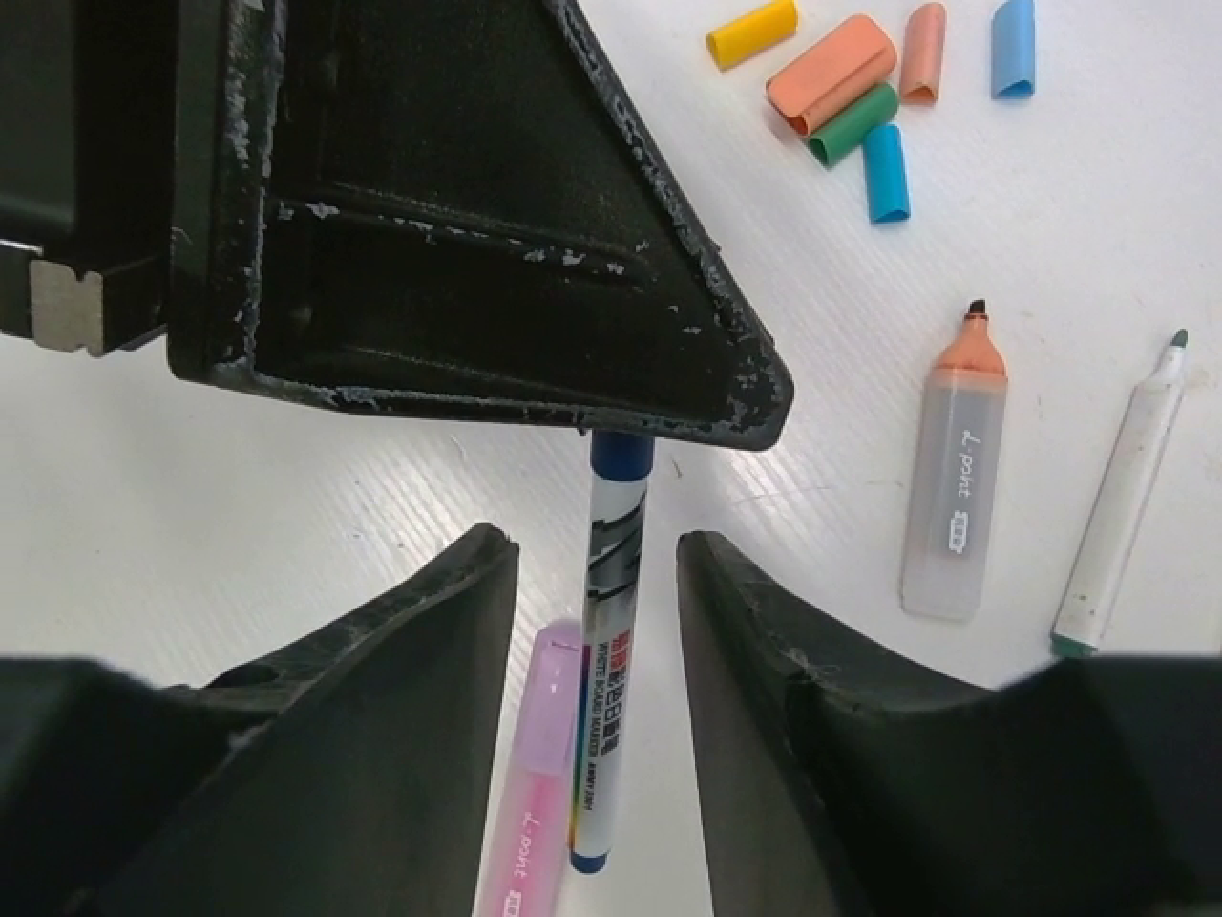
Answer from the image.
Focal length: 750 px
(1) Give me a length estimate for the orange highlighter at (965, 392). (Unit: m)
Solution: around 0.10 m
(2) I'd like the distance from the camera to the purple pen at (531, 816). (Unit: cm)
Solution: around 24 cm
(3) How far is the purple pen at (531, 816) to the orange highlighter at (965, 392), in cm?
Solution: around 19 cm
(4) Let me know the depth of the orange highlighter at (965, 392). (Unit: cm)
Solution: around 23 cm
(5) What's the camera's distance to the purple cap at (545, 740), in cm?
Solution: around 24 cm
